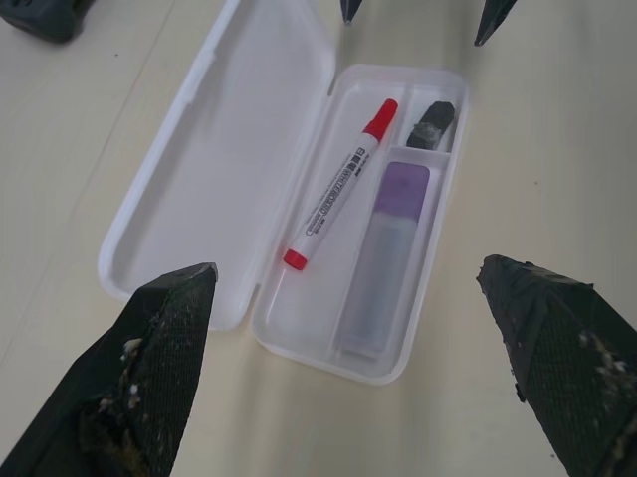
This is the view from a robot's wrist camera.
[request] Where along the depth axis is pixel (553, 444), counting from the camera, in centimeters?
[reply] 7.4 centimeters.
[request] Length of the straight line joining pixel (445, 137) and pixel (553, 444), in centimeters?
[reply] 20.5 centimeters.
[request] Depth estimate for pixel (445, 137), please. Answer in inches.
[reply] 9.7 inches.
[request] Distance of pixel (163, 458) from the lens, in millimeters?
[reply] 69 millimeters.
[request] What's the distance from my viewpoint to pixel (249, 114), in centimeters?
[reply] 21.3 centimeters.
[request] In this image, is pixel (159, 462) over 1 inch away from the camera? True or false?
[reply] True.
